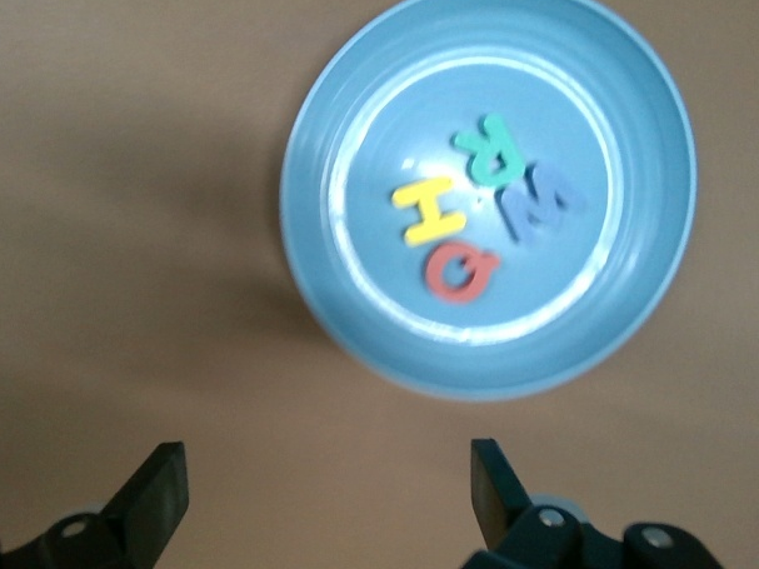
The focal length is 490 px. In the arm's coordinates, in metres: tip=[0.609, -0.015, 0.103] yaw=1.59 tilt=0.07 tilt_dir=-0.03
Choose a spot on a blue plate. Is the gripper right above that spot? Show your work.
Blue plate: at (488, 180)
Going straight down, the gripper lands at: (340, 345)
Gap right in the picture: about 0.076 m
Gap up in the picture: about 0.087 m
Picture right, in the arm's axes = (cos(yaw), sin(yaw)) = (cos(1.59), sin(1.59)) = (-0.019, 1.000)
Picture up, in the arm's axes = (-sin(yaw), cos(yaw)) = (-1.000, -0.019)
Move = gap right * picture right + gap up * picture up = 0.076 * (-0.019, 1.000) + 0.087 * (-1.000, -0.019) = (-0.088, 0.074) m
New position = tip + move = (0.609, -0.015) + (-0.088, 0.074) = (0.521, 0.059) m
Length of the move = sqrt((-0.088)^2 + 0.074^2) = 0.115 m
Lined up (within 0.02 m)? 0.115 >= 0.02, so no
